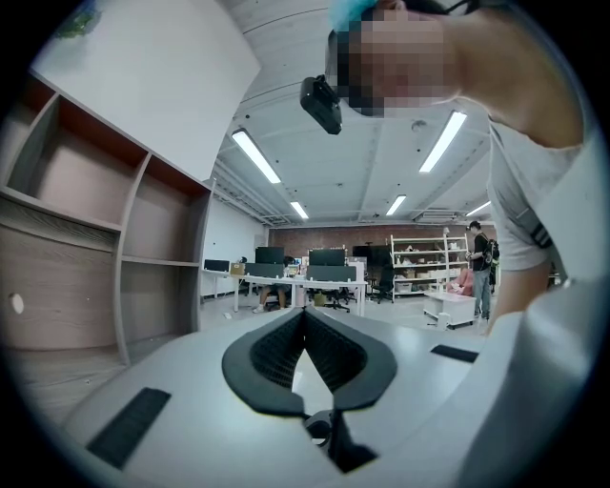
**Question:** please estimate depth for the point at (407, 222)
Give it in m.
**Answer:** 4.53 m.

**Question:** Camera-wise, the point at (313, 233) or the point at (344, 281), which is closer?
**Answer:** The point at (344, 281).

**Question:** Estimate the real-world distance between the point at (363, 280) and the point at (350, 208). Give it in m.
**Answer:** 2.86 m.

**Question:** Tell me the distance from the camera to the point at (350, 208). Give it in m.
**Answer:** 4.44 m.

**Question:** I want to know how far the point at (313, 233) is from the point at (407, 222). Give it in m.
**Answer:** 3.52 m.

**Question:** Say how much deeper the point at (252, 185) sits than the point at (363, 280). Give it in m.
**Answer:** 1.03 m.

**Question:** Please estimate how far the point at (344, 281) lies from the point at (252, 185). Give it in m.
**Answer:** 2.95 m.

